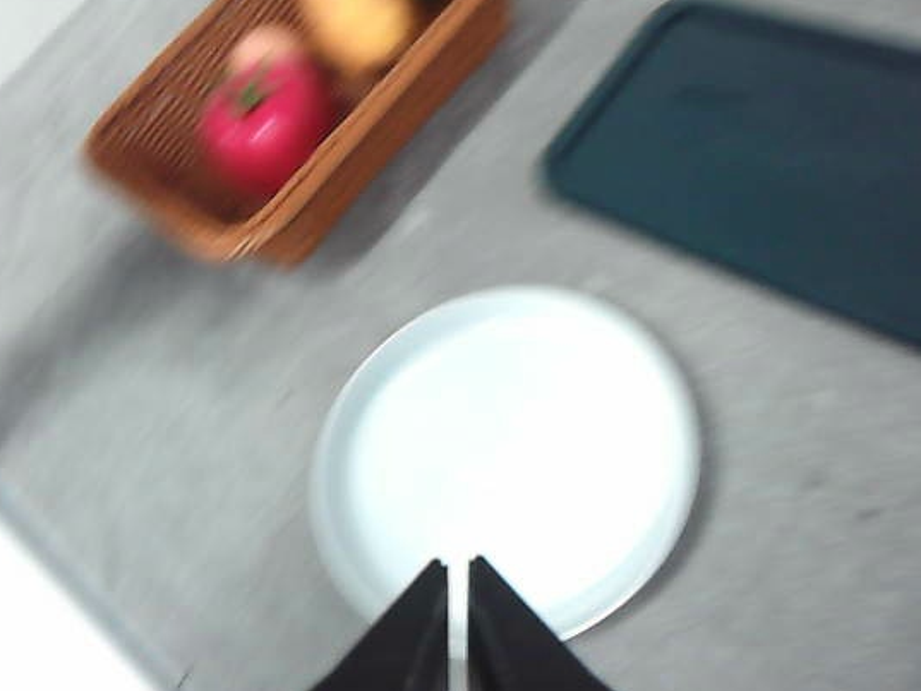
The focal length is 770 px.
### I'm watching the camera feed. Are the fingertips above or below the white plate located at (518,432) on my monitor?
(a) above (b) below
b

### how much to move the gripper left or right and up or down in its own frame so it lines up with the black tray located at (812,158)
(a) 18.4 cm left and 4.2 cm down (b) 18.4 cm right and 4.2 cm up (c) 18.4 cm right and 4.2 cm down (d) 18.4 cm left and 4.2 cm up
b

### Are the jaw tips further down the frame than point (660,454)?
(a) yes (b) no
a

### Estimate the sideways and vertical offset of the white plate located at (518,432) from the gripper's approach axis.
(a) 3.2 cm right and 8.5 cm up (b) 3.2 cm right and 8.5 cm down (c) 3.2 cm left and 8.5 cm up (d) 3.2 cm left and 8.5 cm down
b

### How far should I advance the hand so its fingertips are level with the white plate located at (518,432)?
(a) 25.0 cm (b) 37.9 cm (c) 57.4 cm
a

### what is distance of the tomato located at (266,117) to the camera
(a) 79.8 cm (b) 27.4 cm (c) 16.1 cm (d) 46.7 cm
d

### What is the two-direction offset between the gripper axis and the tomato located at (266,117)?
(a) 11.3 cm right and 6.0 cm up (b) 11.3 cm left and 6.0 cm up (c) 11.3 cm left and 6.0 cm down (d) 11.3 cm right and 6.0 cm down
b

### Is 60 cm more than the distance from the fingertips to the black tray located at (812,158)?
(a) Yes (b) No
a

